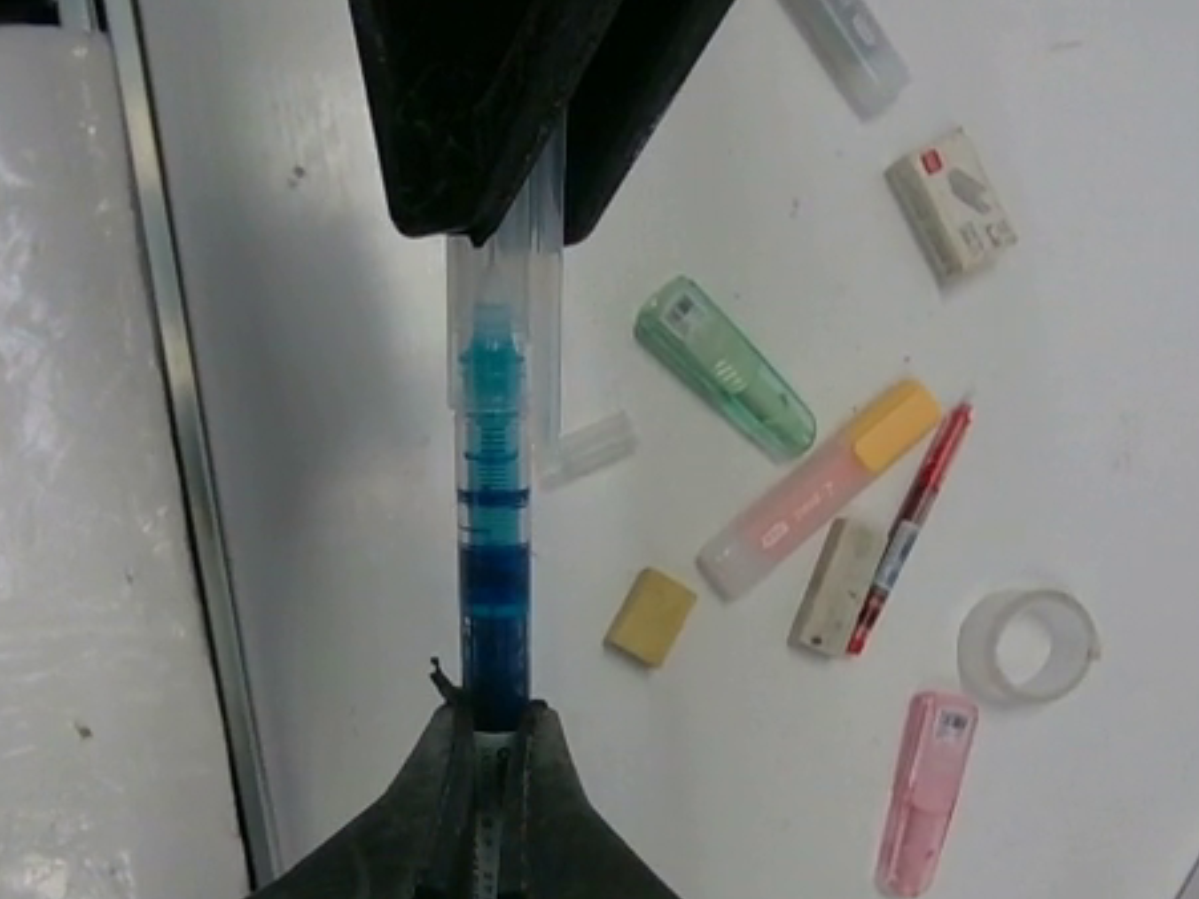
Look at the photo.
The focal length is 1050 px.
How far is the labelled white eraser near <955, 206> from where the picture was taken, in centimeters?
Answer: Approximately 41.8 cm.
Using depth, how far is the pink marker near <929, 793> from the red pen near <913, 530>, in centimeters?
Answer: My estimate is 10.7 cm.
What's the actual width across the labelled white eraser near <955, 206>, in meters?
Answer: Best guess: 0.035 m.
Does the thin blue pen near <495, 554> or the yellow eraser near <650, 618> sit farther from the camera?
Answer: The yellow eraser, by depth.
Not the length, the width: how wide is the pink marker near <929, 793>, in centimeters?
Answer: Looks like 2.6 cm.
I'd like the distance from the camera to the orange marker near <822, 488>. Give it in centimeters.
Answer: The depth is 40.8 cm.
